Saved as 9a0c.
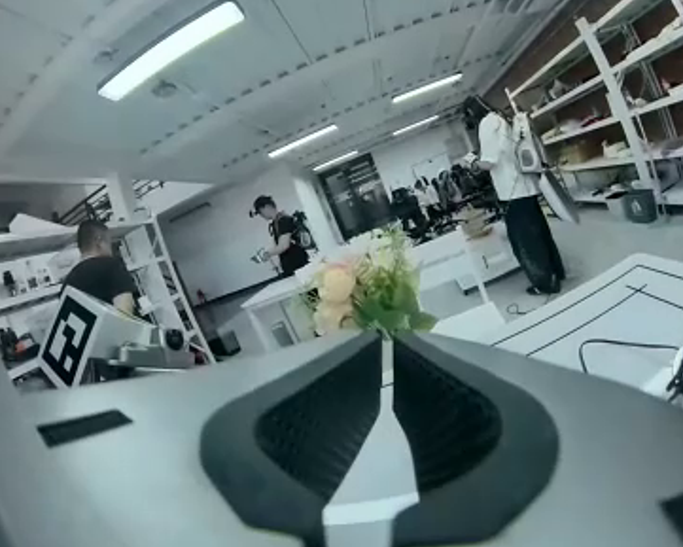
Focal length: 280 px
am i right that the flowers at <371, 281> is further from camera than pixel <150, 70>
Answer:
no
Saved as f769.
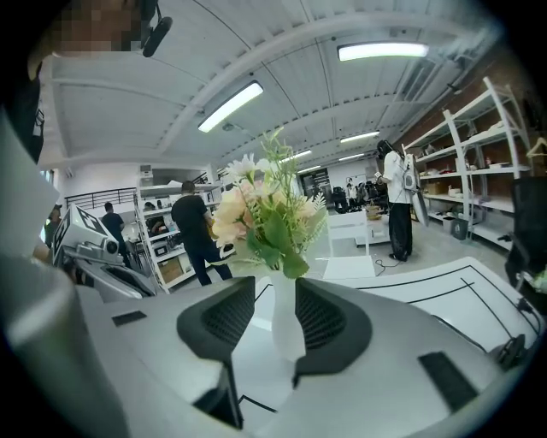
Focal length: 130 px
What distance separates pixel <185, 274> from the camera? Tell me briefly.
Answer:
It's roughly 6.7 ft from the lens.
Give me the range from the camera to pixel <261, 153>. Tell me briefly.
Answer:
Depth: 13.1 ft.
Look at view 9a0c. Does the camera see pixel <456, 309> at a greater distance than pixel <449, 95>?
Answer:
no
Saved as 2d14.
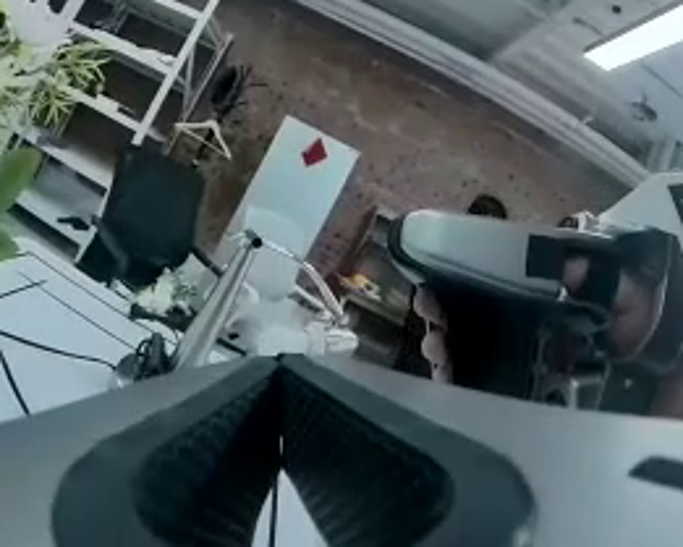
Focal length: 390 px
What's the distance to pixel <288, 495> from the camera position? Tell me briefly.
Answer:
Around 1.5 ft.
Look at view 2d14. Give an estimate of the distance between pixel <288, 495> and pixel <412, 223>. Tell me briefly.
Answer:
1.4 ft
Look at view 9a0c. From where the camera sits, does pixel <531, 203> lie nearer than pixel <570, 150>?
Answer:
yes
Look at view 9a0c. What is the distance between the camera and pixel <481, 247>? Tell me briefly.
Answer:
About 8.1 ft from the camera.
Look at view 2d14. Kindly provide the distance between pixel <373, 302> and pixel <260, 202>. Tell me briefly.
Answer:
Just about 3.5 ft.
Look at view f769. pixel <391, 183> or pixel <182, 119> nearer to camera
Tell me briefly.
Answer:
Pixel <391, 183>, it seems.
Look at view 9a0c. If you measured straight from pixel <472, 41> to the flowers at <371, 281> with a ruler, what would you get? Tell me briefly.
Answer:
My estimate is 14.5 ft.
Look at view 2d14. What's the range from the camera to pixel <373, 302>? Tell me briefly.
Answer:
9.4 ft.
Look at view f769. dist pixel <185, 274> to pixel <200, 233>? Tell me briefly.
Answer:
About 4.6 ft.
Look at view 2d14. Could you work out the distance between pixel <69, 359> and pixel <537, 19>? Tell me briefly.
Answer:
About 9.7 ft apart.
